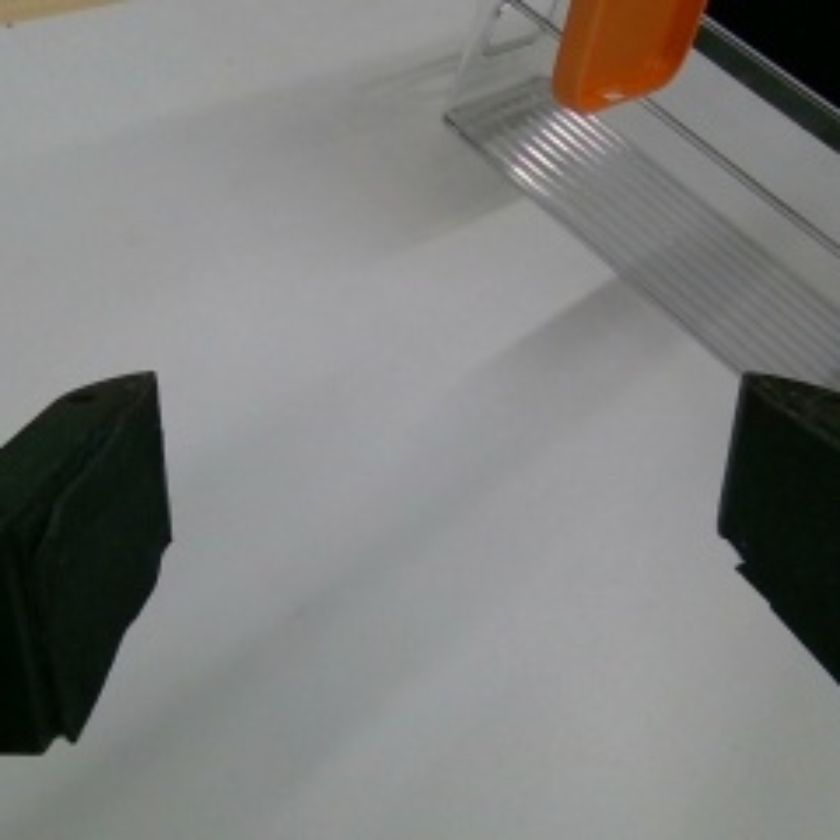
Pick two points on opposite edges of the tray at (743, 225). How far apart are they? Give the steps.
Real size ≈ 12.8 cm
Opposite edges: (667, 310), (817, 98)
Apparent size = √((817 - 667)² + (310 - 98)²) = 260 px
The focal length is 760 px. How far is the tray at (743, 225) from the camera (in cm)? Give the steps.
Depth = focal length × real size / apparent size = 760 × 12.8 / 260 = 37.4 cm
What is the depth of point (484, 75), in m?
0.42
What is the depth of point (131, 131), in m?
0.33
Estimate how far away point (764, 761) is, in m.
0.24
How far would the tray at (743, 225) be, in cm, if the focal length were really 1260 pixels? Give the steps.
Depth = focal length × real size / apparent size = 1260 × 12.8 / 260 = 62.0 cm
